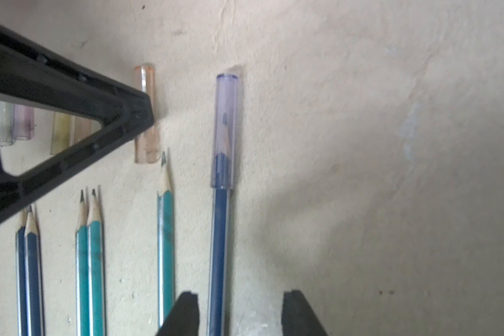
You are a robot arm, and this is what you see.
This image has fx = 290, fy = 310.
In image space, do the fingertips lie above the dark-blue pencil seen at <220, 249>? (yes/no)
No
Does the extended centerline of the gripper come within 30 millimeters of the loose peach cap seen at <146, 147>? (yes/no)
No
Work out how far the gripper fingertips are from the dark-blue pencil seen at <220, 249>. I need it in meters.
0.036
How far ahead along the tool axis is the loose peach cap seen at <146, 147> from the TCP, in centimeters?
7.5
